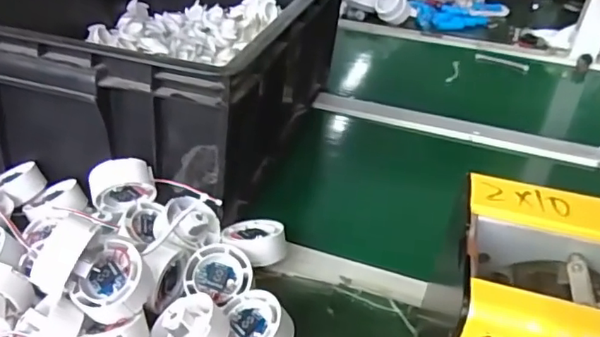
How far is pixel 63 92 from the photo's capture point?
0.448m

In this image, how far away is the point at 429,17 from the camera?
1136 millimetres

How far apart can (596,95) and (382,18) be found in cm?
39.5

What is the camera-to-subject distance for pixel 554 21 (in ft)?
4.455

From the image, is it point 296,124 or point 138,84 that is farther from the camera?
point 296,124

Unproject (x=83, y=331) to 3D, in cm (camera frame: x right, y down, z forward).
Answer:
(-14.8, 11.2, 36.8)

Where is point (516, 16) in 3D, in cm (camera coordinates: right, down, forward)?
(53.0, -37.6, 150.9)

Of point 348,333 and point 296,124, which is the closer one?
point 348,333

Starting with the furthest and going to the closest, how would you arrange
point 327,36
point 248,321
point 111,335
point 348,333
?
point 327,36 → point 348,333 → point 248,321 → point 111,335

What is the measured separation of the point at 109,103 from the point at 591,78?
90.3cm

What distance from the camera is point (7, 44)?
46.1 cm

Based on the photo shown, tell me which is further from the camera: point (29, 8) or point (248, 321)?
point (29, 8)

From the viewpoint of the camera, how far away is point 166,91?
1.437 feet

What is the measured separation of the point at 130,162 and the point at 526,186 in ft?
0.963

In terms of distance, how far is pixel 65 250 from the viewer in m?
0.345

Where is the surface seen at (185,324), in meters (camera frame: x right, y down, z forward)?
(-0.079, 0.108, 0.378)

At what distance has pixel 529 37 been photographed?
106.2 cm

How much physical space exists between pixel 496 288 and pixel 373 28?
861 millimetres

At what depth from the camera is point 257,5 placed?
0.794 meters

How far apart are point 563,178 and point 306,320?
2.624 feet

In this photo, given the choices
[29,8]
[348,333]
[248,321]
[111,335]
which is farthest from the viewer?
[29,8]

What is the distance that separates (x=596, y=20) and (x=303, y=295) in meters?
0.773

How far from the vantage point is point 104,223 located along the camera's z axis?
0.475 meters
